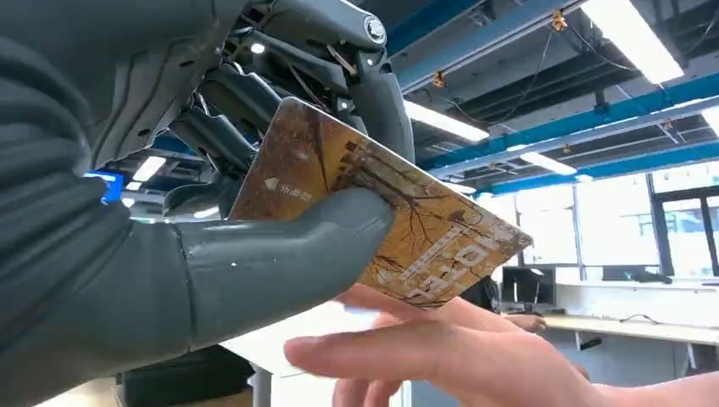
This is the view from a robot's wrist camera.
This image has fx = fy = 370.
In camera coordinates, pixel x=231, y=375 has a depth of 69.9 centimetres.
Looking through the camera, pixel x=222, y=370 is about 69.2 centimetres away.
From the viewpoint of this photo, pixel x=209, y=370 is 67.8 centimetres away.
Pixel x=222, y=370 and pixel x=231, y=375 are 2.0 centimetres apart.
